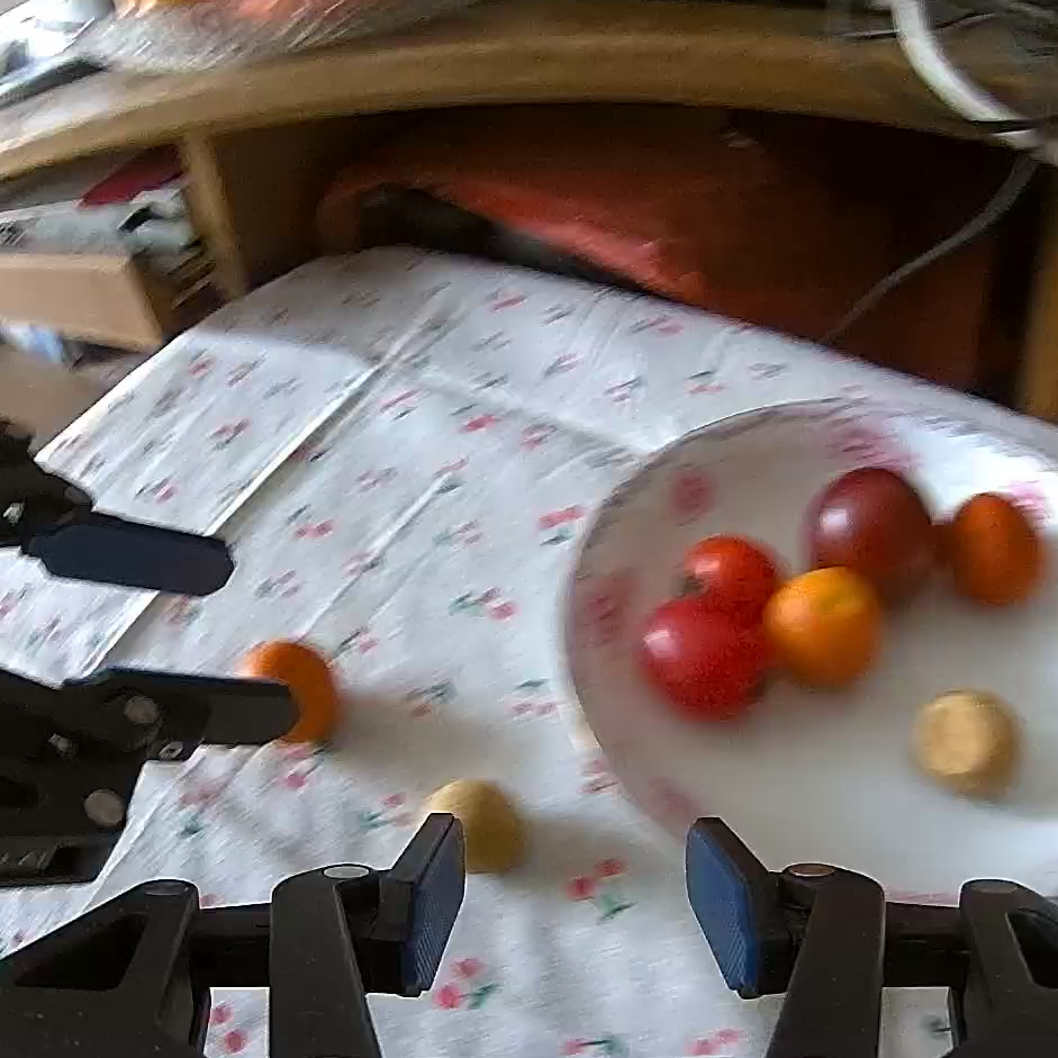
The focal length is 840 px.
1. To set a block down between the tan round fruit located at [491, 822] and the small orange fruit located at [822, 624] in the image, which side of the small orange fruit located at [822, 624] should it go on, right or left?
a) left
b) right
a)
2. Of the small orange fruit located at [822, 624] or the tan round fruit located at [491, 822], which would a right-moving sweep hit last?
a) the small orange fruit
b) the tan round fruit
a)
